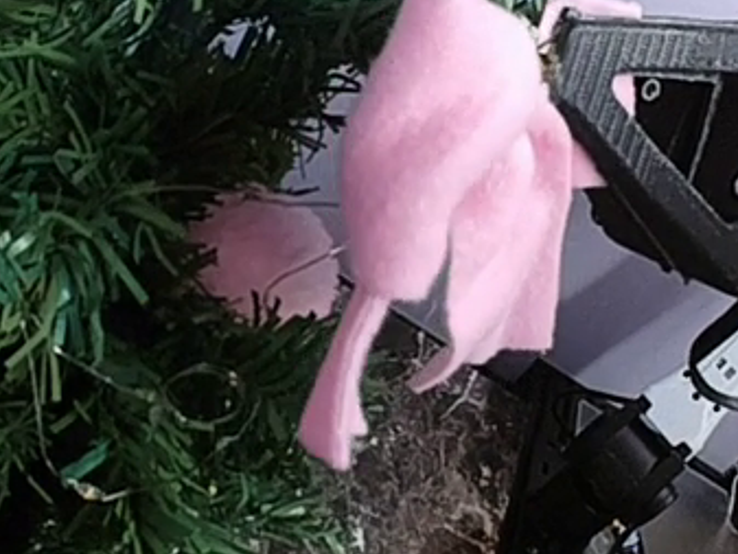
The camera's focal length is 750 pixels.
Tell me the distance from the viewpoint to the point at (x=228, y=360). I'd say 16.9 centimetres.
Guess how far the point at (x=568, y=425) is from the lens. 73.7 centimetres or so.
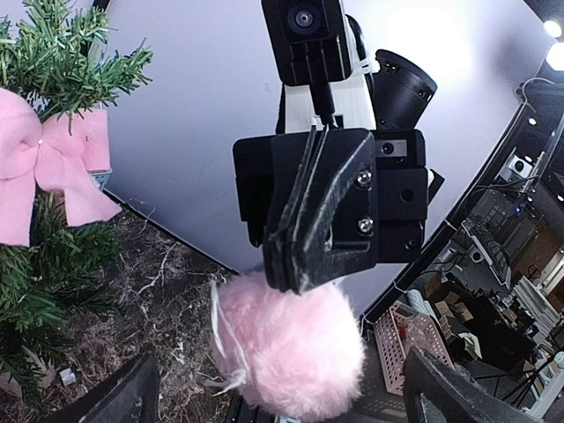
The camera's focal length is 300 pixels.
Tell me the distance from the viewpoint to the point at (x=460, y=174). I'd say 59.6 centimetres.
Guess how far the point at (x=341, y=322) is from the lens. 8.8 centimetres or so.
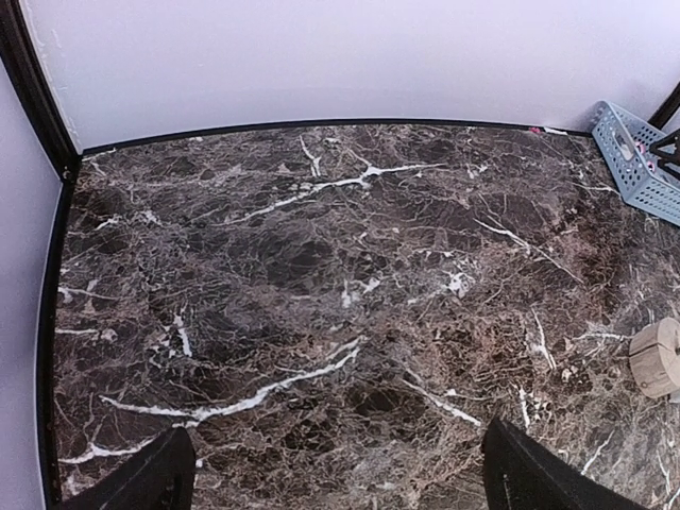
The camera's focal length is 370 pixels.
Tell me the distance from the viewpoint to the point at (x=171, y=180). I'd say 37.0 centimetres.
Guess how far the point at (x=49, y=223) is from the lens. 34.3 centimetres or so.
